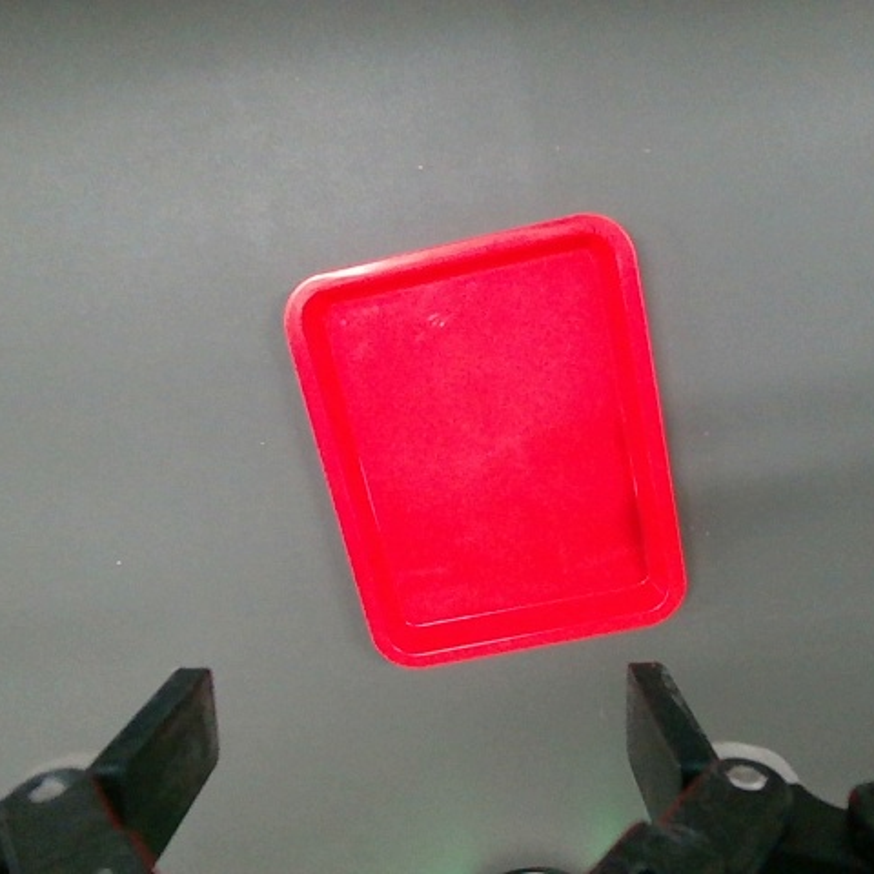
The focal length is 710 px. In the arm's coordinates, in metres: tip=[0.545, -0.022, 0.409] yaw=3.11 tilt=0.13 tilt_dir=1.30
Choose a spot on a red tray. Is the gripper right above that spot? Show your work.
Red tray: pixel (476, 374)
Spot straight below the gripper: (471, 411)
Error right in the image ≈ 0.004 m
Error up in the image ≈ 0.030 m
Image right, in the arm's axes = (cos(yaw), sin(yaw)) = (cos(3.11), sin(3.11)) = (-1.000, 0.032)
Image up, in the arm's axes = (-sin(yaw), cos(yaw)) = (-0.032, -1.000)
Move = error right × image right + error up × image up = 0.004 × (-1.000, 0.032) + 0.030 × (-0.032, -1.000) = (-0.005, -0.030) m
Target = tip + move = (0.545, -0.022) + (-0.005, -0.030) = (0.540, -0.052) m
Distance to move = √((-0.005)² + (-0.030)²) = 0.030 m
Lined up (within 0.02 m)? 0.030 ≥ 0.02, so no
